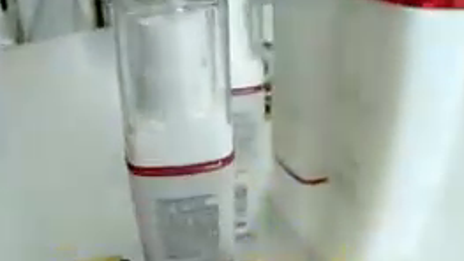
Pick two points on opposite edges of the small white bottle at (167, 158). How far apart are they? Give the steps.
Real size ~ 2.7 cm
Endpoints: (128, 161), (233, 155)
Size in pixels = sqrt((233 - 128)**2 + (161 - 155)**2) = 105 px
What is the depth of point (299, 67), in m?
0.15
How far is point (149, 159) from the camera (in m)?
0.09
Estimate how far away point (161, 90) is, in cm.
8.2
